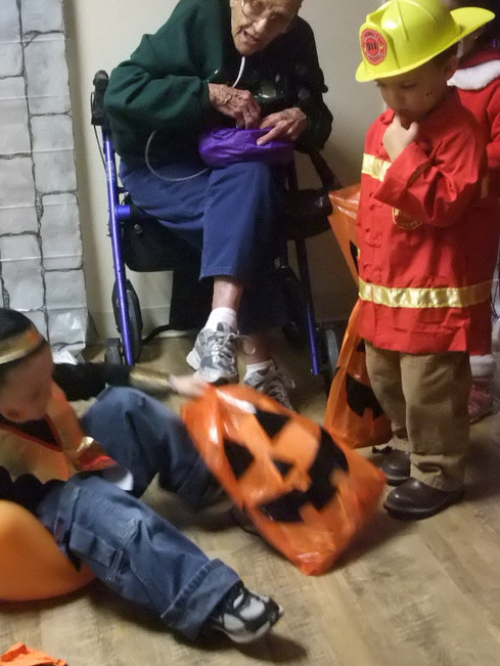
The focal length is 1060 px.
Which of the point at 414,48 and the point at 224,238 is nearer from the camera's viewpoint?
the point at 414,48

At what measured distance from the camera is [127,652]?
5.69 feet

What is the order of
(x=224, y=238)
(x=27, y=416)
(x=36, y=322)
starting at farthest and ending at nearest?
(x=36, y=322) → (x=224, y=238) → (x=27, y=416)

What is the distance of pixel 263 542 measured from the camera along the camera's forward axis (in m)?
2.11

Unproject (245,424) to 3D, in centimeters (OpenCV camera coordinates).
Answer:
(-1, 18, 204)

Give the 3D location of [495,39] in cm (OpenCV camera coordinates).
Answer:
(55, -66, 246)

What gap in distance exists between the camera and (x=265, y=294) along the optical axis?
2767 mm

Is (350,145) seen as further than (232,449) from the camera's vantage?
Yes

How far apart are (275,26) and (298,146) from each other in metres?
0.34

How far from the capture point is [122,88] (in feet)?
8.94

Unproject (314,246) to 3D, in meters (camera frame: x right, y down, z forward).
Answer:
(0.21, -0.28, 3.48)

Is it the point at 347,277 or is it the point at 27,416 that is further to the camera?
the point at 347,277

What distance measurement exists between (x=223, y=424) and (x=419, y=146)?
0.64 meters

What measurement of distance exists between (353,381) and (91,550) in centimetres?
82

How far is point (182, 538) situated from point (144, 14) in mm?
1911

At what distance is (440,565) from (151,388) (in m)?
0.64

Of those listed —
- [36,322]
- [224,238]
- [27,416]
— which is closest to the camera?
[27,416]

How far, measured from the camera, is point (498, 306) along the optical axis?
11.5 ft

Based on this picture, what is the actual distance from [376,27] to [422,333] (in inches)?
22.9

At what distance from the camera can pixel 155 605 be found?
1.75 m

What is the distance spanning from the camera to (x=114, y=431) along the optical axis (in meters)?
2.11

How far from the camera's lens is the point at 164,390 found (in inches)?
82.8

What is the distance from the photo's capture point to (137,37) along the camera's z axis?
3213 millimetres
